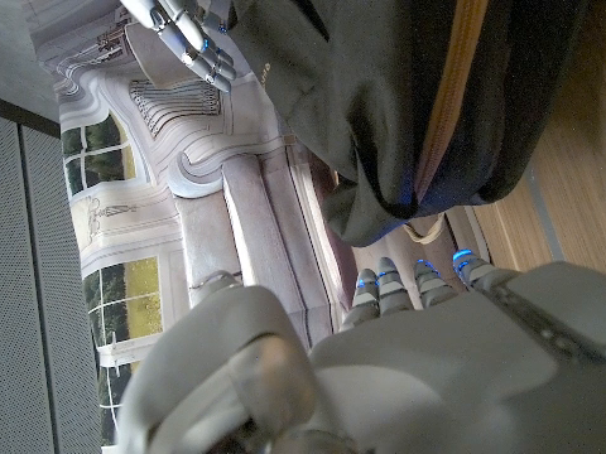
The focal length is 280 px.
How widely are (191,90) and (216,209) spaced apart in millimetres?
251

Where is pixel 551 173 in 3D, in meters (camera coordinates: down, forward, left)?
(-0.046, 0.250, -0.234)

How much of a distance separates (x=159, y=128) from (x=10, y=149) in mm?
1180

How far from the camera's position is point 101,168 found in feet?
2.39

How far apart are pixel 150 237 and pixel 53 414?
3.339 ft

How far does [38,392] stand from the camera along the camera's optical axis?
1115 mm

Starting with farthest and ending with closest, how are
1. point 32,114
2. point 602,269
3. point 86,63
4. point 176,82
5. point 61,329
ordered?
point 32,114 → point 61,329 → point 86,63 → point 176,82 → point 602,269

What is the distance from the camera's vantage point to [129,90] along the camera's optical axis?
642 millimetres

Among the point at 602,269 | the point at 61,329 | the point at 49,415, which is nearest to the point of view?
the point at 602,269

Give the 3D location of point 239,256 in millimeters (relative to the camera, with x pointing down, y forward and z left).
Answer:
(56, 567, 125)

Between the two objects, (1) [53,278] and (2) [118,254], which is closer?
(2) [118,254]

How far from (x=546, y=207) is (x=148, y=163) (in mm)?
741

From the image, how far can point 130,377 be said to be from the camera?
585mm

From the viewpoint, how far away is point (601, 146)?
0.629 feet

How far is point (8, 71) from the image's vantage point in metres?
1.22

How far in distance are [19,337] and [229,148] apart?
48.00 inches

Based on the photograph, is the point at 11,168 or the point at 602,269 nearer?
the point at 602,269

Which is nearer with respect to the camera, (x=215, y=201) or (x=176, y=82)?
(x=215, y=201)

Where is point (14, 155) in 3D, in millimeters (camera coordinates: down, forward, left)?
(-278, 1309, 1237)

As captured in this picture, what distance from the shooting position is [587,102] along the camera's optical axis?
0.642ft

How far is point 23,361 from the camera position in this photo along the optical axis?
3.633 ft

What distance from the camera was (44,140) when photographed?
4.714ft

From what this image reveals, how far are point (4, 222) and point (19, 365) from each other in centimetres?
51.6
